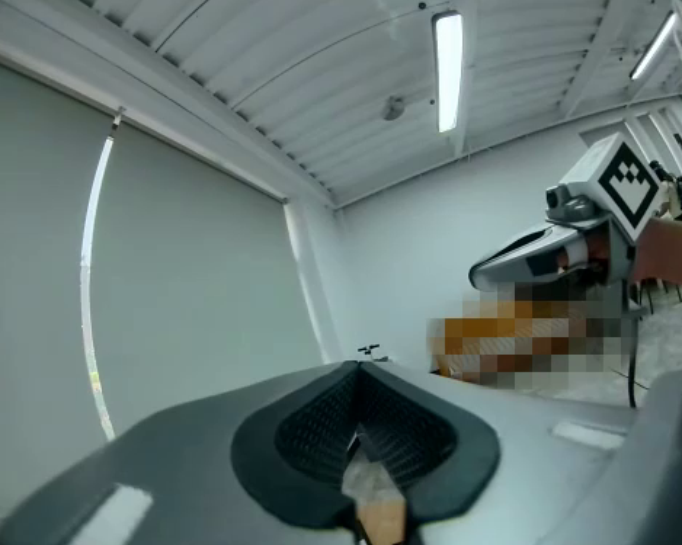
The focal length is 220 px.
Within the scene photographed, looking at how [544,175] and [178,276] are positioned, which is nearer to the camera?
[178,276]

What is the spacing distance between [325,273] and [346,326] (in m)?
0.620

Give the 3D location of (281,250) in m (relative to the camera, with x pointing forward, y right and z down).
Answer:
(2.147, -0.594, -0.213)

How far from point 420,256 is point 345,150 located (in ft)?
5.583

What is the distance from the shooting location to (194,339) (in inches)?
42.53

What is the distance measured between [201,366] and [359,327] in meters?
1.938

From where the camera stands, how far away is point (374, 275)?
3.100 m

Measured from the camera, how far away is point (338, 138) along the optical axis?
6.904 feet

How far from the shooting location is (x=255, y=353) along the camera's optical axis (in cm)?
142.9

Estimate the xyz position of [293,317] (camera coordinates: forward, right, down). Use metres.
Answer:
(1.956, -0.434, 0.407)

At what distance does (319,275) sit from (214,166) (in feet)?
4.513

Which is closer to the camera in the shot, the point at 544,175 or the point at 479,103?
the point at 479,103

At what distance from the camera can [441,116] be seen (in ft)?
5.122

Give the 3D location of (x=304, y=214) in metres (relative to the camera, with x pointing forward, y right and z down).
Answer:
(2.372, -0.409, -0.642)

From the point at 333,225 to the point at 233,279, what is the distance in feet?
6.243

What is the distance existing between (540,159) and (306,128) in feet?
10.977

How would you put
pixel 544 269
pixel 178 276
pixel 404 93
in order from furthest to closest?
pixel 404 93 > pixel 178 276 > pixel 544 269

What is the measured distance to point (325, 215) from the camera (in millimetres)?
2962

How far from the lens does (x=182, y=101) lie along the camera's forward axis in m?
1.039

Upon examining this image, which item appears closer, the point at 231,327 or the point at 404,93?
the point at 231,327

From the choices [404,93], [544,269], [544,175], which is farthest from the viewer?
[544,175]

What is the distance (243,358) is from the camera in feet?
4.366

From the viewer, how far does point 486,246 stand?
255.9 centimetres
